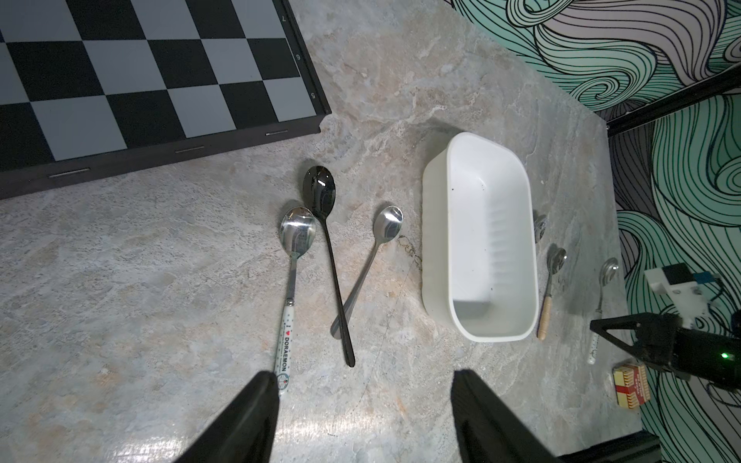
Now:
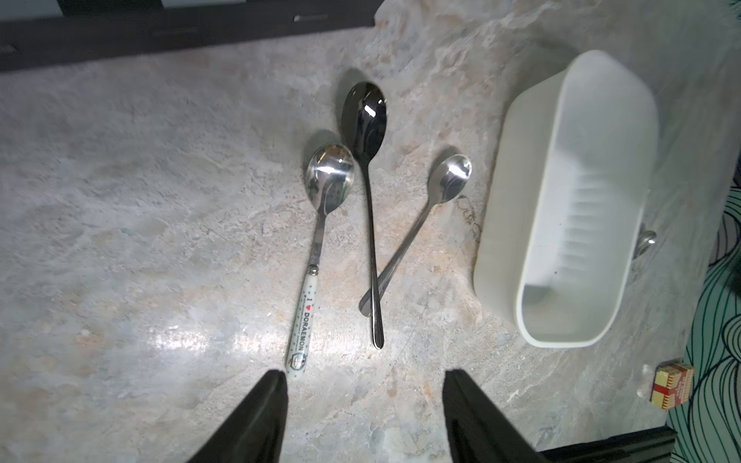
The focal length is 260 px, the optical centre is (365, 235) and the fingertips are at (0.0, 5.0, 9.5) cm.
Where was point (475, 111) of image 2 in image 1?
[400, 176]
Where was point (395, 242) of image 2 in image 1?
[354, 276]
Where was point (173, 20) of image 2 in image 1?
[189, 143]
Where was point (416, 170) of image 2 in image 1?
[362, 220]
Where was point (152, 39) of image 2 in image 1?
[175, 154]
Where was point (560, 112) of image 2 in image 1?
[450, 171]
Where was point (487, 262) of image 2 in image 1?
[429, 283]
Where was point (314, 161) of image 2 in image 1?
[285, 219]
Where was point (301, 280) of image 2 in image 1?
[281, 312]
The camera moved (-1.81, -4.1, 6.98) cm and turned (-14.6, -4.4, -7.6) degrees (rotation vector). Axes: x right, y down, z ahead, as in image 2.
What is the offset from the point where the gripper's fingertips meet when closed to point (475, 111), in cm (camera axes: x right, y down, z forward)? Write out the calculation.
In image 1: (400, 176)
Lens distortion: small
Corrected for the turn = (400, 176) rotated by (14.6, 4.4, 7.6) degrees = (438, 106)
Parallax in x = 438 - 475 = -37 px
Pixels from centre = 438 - 365 = 73 px
Depth = (focal length × move right - pixels from centre × move ahead) / parallax = (260 × (-1.81) - 73 × 6.98) / (-37) = (-470.6 - 509.54) / (-37) = -980.14 / (-37) = 26.5 cm
Right of the camera ≈ 11.2 cm
Down from the camera ≈ -11.9 cm
From the fingertips = (right, down, depth) - fingertips = (11.2, -11.9, 26.5) - (0.0, 5.0, 9.5) = (11.2, -16.9, 17.0) cm
Between the fingers? no
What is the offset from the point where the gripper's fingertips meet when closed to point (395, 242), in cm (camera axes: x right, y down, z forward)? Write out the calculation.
In image 1: (354, 276)
Lens distortion: small, but non-square pixels can throw off triangulation
Depth by eye ≈ 24.1 cm
Right of the camera = (x - centre x) × depth / focal length = (395 - 365) × 24.1 / 260 = 2.8 cm
Down from the camera = (y - centre y) × depth / focal length = (242 - 235) × 24.1 / 260 = 0.6 cm
From the fingertips = (right, down, depth) - fingertips = (2.8, 0.6, 24.1) - (0.0, 5.0, 9.5) = (2.8, -4.4, 14.6) cm
Between the fingers? no
